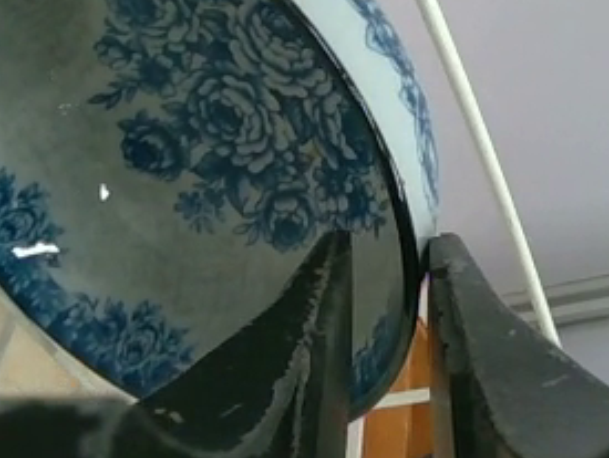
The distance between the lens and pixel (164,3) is 16.6 centimeters.
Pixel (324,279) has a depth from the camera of 11.8 centimeters.
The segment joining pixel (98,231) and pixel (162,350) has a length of 3.1 centimeters.
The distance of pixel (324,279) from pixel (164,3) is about 7.5 centimeters.
